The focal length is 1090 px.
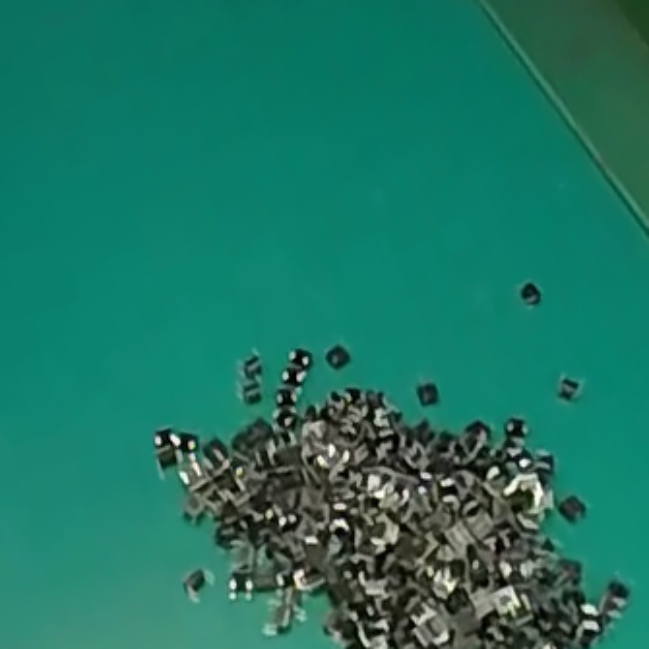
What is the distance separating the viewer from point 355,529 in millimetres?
314

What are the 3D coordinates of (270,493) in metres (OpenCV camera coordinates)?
(-0.016, 0.050, 0.323)

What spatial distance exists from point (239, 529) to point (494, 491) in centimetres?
7.7

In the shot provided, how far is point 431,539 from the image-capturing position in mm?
312

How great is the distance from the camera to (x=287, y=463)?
12.97 inches

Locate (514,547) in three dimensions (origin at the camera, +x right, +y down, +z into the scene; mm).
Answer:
(55, 64, 318)

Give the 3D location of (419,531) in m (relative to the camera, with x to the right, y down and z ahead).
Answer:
(0.027, 0.059, 0.313)

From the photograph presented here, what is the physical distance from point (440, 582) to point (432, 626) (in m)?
0.012

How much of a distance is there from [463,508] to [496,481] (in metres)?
0.017

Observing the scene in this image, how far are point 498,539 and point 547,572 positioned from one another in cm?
1.7

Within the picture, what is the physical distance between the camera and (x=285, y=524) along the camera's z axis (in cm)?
31.8

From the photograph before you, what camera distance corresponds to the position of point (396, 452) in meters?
0.331

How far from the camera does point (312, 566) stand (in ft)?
1.031

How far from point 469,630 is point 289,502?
6.2cm

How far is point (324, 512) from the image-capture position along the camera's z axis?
1.042 ft

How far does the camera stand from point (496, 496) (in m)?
0.326

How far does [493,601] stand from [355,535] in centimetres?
4.2

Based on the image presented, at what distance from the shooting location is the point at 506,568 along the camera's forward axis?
1.019 ft
